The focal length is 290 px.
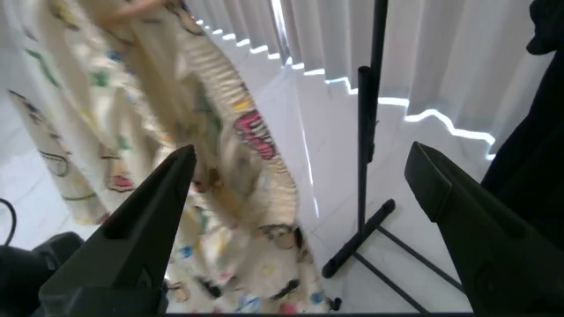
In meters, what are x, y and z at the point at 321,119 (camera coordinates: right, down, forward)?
(0.215, -0.207, 1.487)

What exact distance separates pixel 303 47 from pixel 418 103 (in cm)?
71.8

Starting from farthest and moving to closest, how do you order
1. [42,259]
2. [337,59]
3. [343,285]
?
[337,59] > [343,285] > [42,259]

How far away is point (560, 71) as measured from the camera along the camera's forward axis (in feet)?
1.30

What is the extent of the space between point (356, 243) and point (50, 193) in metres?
1.52

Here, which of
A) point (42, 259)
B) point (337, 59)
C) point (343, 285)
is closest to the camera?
point (42, 259)

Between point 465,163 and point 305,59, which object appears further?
point 305,59

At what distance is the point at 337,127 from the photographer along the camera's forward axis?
1.43m

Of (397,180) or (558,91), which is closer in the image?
(558,91)

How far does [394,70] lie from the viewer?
1.36m

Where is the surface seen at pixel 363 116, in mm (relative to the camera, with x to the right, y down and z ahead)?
(187, -95, 636)

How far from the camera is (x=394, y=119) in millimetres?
1385

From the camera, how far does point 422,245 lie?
40.34 inches

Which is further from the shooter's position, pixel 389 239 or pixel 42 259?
pixel 389 239

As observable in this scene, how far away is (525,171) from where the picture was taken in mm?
466

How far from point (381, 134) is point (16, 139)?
87.46 inches

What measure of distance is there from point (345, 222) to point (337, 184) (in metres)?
0.18

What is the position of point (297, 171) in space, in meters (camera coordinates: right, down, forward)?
(0.081, 0.058, 1.332)

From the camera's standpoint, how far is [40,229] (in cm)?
130.9

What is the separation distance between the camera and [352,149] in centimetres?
133.8

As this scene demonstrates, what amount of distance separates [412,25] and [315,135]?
0.63m

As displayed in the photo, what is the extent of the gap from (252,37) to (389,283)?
169.5 cm

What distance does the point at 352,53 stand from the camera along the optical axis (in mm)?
1461
